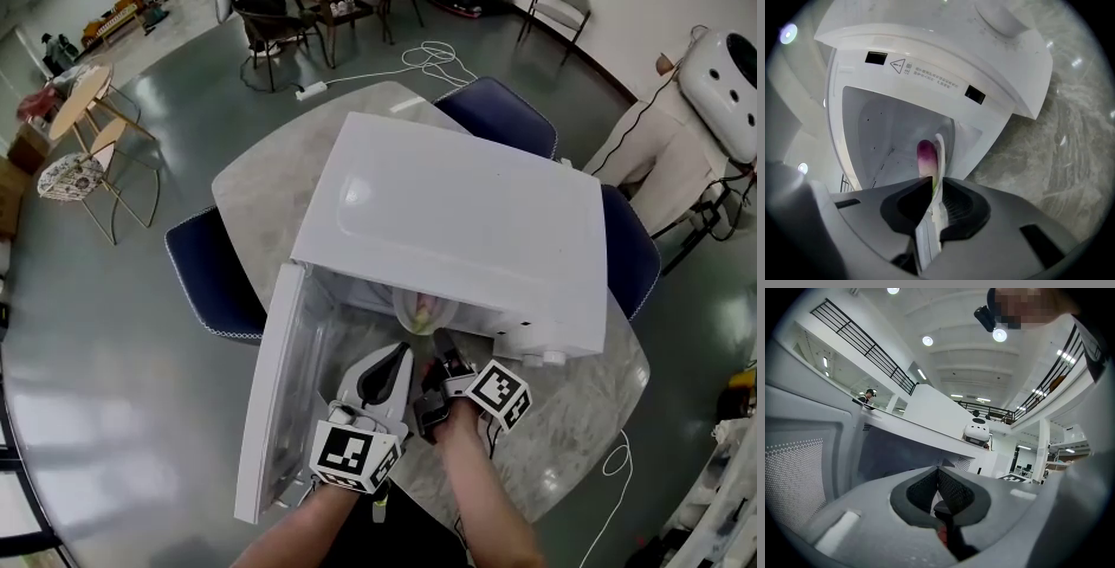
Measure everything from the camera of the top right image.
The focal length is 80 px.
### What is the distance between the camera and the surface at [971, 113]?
88 millimetres

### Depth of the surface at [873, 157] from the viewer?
232 millimetres

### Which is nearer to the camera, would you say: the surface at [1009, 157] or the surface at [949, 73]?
the surface at [949, 73]

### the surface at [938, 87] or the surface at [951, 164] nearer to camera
the surface at [938, 87]

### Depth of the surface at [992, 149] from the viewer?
129 millimetres

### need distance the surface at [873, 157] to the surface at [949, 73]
309 millimetres

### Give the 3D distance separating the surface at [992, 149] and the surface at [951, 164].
82 millimetres

